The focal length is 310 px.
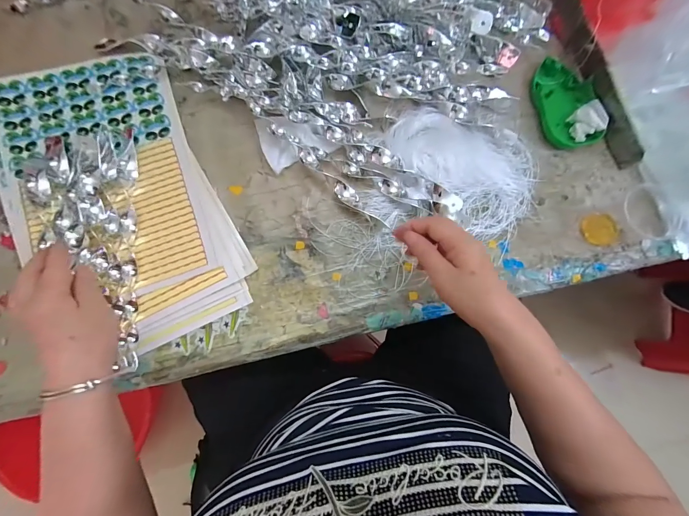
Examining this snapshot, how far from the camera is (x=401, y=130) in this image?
0.427 meters

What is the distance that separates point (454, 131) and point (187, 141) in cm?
36.0

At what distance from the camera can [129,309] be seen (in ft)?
1.188

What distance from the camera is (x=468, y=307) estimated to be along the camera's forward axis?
0.913 feet

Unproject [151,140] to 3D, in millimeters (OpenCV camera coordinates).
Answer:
(-252, -154, 402)

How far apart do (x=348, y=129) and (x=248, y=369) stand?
0.399 m

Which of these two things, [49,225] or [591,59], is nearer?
[49,225]

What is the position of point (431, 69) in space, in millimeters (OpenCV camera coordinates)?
(111, -241, 392)

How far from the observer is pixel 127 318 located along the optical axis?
14.21 inches

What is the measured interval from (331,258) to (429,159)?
18.8 centimetres

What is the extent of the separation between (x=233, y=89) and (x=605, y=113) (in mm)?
510

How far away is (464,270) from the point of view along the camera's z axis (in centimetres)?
27.5

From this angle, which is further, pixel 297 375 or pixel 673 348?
pixel 673 348

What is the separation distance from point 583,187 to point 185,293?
55.2 centimetres

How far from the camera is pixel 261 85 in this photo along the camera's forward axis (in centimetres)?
40.3

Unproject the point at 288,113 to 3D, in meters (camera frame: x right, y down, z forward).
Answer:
(-0.073, -0.189, 0.401)

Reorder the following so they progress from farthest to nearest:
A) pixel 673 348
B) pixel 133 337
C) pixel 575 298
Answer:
pixel 575 298 > pixel 673 348 > pixel 133 337

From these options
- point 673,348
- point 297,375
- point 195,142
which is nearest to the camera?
point 195,142

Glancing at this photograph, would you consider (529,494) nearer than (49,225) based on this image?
Yes

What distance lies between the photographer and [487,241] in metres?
0.414

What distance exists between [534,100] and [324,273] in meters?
0.393

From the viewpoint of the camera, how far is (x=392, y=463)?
220 millimetres

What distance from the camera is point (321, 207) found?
41.1 cm
